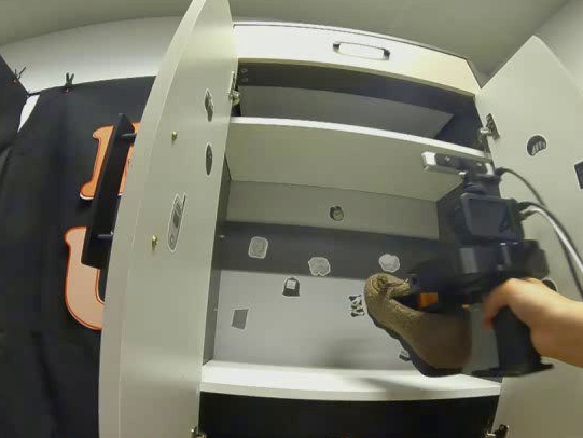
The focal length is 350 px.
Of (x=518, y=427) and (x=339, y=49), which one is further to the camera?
(x=339, y=49)

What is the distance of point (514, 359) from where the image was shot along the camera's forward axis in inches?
9.04

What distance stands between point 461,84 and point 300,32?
1.329 feet

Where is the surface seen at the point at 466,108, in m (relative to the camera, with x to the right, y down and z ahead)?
(0.447, -0.344, 0.770)

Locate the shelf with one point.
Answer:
[314,380]

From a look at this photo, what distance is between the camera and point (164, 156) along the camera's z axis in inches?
10.23

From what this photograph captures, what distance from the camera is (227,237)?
0.842 m

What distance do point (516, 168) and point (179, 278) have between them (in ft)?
1.937

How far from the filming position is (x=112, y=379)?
0.165 m

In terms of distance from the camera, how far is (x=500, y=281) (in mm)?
275

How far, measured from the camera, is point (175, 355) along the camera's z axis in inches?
11.34

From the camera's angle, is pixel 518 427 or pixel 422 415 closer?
pixel 518 427

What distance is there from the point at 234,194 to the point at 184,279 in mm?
571

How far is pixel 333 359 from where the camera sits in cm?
76.3

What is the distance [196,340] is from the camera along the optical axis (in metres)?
0.389

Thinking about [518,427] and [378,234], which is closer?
[518,427]

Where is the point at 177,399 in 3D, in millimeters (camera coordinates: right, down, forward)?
(-112, 201, 285)

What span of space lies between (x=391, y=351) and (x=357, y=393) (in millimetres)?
418
